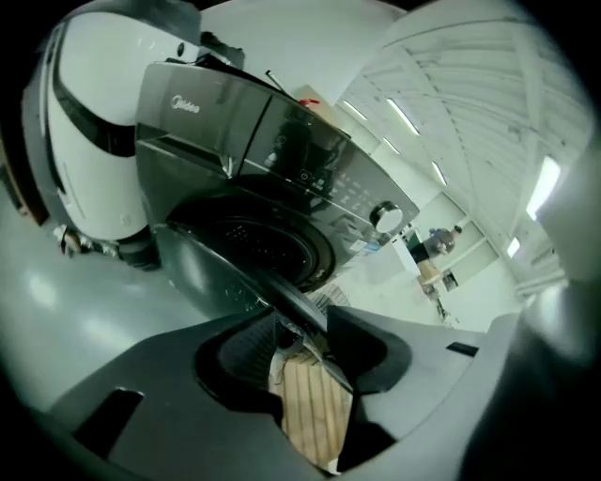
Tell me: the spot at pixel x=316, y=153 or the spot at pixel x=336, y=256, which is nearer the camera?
The spot at pixel x=316, y=153
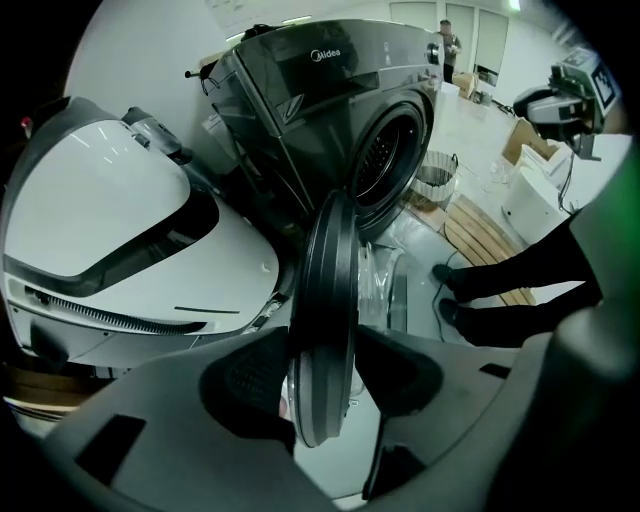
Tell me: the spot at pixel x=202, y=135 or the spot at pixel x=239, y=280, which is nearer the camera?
The spot at pixel x=239, y=280
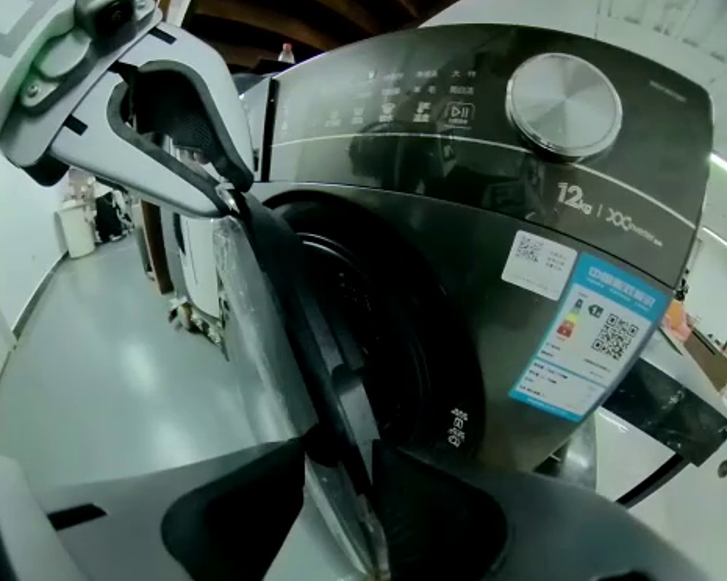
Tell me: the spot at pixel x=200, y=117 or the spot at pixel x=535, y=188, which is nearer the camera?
The spot at pixel x=200, y=117
